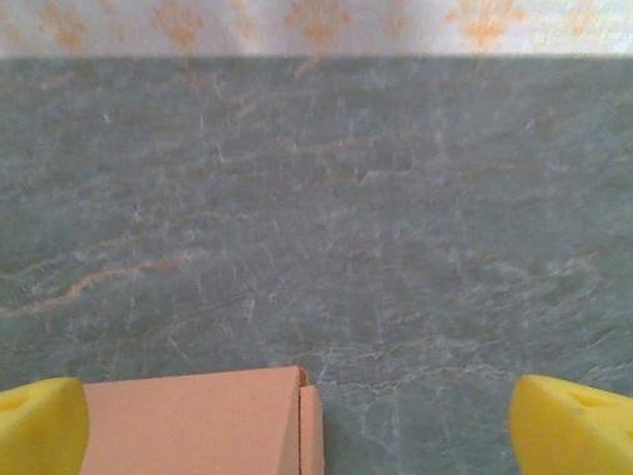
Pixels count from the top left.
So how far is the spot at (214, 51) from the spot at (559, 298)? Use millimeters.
386
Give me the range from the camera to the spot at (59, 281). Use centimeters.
33.3
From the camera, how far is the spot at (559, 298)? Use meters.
0.277
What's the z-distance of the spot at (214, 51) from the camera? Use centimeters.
48.3
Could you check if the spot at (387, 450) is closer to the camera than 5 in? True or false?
false
